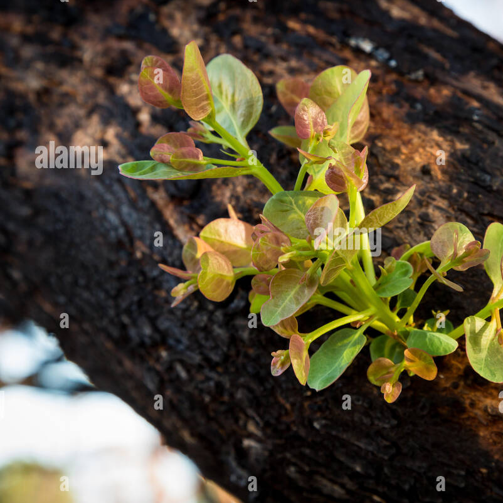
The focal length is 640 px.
How long does the green leaf @ (174,172) measure from end to end (centimetres)? Round it.
=> 4
The green leaf @ (174,172) is how far from the camera (centimetres)? Round it.
=> 22
Along the viewing direction, how far away is the reddish young leaf @ (195,84) (centimetres)? Round it.
=> 21
